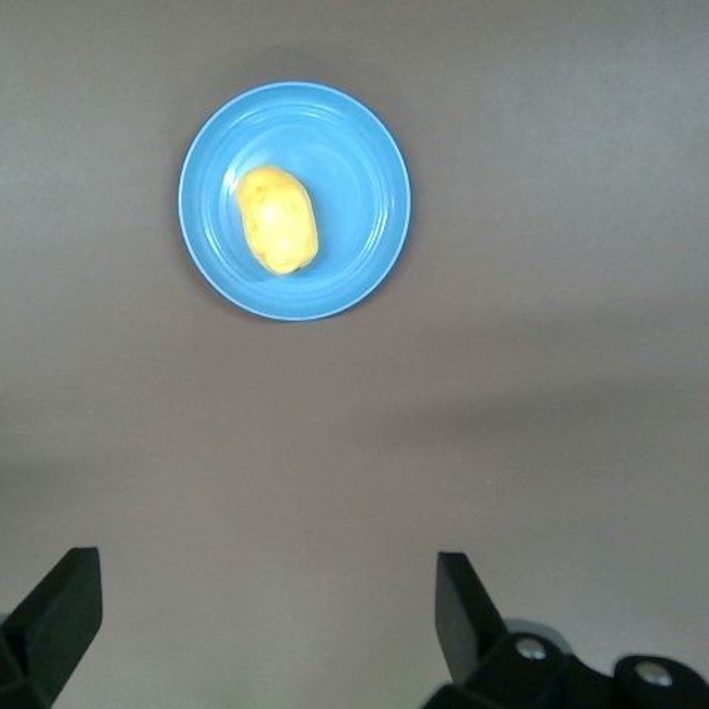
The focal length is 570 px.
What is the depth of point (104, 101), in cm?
49.0
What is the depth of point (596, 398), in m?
0.55
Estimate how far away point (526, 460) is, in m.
0.56
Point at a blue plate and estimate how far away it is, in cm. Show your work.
Location: (305, 129)
Endpoints: (294, 83), (294, 319)
Apparent size = 319 - 83 = 236 px
Actual size: about 20.0 cm
Distance = focal length * actual size / apparent size = 570 * 20.0 / 236 = 48.3 cm
